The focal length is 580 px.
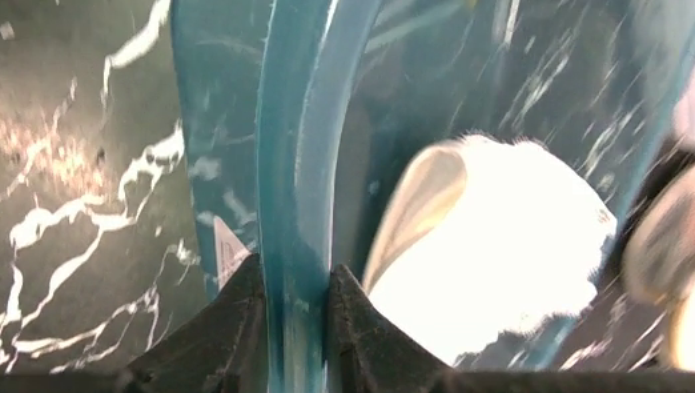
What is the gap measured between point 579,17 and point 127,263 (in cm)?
30.4

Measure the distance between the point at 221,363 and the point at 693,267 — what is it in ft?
1.587

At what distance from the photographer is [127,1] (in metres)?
0.227

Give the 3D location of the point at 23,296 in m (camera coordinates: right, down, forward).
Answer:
(-0.151, 0.046, 0.256)

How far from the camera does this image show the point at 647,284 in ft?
1.755

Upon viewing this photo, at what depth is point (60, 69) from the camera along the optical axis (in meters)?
0.224

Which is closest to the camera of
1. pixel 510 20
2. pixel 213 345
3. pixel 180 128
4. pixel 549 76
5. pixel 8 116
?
pixel 213 345

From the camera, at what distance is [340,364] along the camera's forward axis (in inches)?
3.22

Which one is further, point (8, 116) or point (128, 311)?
point (128, 311)

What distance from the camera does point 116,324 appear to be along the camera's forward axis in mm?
289

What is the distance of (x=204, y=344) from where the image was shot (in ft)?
0.288

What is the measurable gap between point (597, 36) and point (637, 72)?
52 millimetres

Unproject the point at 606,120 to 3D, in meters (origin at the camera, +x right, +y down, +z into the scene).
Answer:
(0.187, -0.055, 0.430)

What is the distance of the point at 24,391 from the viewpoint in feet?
0.104

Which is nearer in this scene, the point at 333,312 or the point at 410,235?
the point at 333,312

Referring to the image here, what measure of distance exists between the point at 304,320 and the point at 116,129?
162 mm

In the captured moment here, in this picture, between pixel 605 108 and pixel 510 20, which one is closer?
pixel 510 20

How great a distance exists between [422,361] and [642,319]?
0.614m

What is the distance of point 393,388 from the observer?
0.233 feet

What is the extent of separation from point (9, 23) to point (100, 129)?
0.054 metres

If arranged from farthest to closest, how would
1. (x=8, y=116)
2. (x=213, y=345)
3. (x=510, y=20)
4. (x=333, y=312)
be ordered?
(x=510, y=20) → (x=8, y=116) → (x=333, y=312) → (x=213, y=345)

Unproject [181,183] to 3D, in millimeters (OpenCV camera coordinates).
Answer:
(-80, -6, 274)

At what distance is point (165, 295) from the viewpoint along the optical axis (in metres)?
0.297
